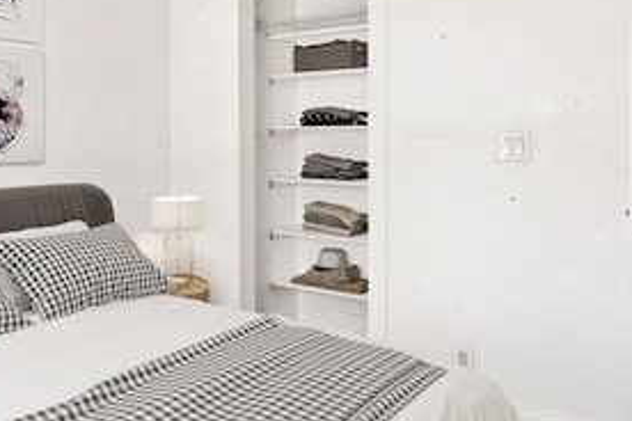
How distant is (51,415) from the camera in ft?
5.07

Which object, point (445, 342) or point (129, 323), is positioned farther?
point (445, 342)

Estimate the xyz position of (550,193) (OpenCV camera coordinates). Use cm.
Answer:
(92, -8, 283)

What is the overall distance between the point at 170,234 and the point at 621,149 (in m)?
2.27

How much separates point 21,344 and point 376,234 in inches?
67.8

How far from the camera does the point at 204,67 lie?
3.69 meters

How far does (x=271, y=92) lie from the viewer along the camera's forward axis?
3.97 m

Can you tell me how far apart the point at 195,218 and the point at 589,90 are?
1.87 m

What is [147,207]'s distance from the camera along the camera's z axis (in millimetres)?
3708

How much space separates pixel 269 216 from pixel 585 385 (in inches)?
73.6

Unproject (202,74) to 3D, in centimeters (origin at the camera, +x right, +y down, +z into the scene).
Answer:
(-66, -79, 370)

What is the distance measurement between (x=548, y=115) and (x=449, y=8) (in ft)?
2.07

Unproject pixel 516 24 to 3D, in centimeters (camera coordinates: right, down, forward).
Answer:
(82, -79, 283)

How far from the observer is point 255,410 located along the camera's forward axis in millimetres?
1650

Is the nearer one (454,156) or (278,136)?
(454,156)

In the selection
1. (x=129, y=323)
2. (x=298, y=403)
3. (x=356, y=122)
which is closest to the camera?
(x=298, y=403)

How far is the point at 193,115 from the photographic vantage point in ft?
12.3

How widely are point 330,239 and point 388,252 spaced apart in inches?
22.2

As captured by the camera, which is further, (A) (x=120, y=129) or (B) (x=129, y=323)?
(A) (x=120, y=129)

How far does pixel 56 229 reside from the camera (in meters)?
2.81

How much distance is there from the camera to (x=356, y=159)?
3.77m

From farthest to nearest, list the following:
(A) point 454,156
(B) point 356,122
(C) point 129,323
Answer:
(B) point 356,122 → (A) point 454,156 → (C) point 129,323

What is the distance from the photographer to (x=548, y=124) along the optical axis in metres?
2.81
